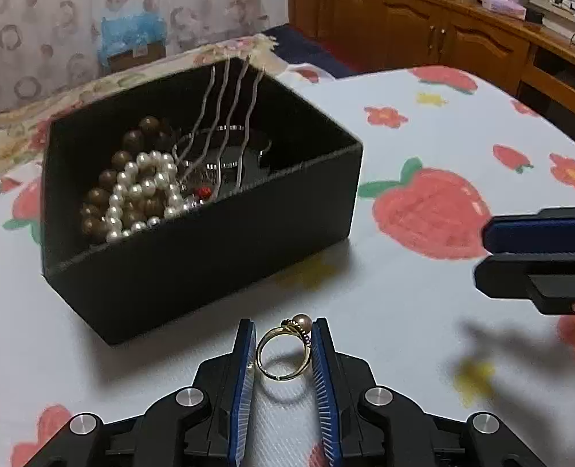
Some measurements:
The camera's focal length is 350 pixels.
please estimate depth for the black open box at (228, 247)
13cm
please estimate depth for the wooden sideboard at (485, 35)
98cm
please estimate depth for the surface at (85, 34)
144cm
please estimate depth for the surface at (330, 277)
16cm
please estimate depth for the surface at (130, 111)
19cm
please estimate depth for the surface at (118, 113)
19cm
